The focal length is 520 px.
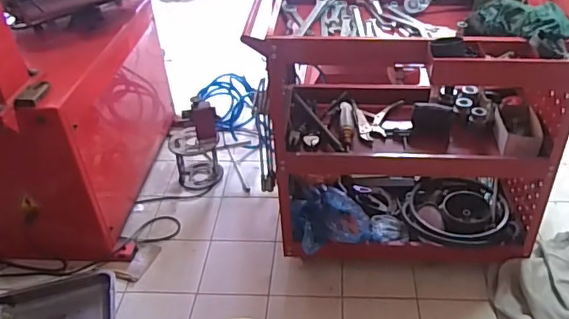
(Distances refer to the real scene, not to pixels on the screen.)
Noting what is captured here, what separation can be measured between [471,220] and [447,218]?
0.071m

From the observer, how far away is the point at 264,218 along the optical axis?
5.882ft

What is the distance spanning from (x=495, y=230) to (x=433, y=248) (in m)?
0.186

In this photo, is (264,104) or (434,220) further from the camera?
(434,220)

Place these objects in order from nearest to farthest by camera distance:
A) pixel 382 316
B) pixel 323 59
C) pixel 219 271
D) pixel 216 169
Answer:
pixel 382 316, pixel 219 271, pixel 216 169, pixel 323 59

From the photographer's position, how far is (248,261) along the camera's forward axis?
64.18 inches

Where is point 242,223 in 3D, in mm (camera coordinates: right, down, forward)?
(-142, 220, 1784)

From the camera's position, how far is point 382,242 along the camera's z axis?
58.38 inches

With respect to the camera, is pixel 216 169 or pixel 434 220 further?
pixel 216 169

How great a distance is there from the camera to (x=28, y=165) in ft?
4.926

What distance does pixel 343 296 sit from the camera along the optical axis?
1491mm

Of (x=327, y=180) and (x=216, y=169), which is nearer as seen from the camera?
(x=327, y=180)

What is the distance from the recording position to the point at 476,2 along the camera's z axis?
1.302 metres

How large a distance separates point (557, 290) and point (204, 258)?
1.053m

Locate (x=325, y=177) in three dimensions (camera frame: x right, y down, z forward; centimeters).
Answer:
(13.2, 5.9, 163.9)

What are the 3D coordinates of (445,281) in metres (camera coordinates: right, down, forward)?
(0.474, 0.359, 1.501)

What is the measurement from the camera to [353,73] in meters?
2.356

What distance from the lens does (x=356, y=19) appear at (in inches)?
50.98

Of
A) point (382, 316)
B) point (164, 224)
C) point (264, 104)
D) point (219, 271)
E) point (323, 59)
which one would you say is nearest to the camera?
point (264, 104)

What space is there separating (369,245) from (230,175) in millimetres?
739

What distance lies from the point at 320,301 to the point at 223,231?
0.455 metres

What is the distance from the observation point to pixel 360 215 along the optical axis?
4.981 ft

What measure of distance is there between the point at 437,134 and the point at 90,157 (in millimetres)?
1377
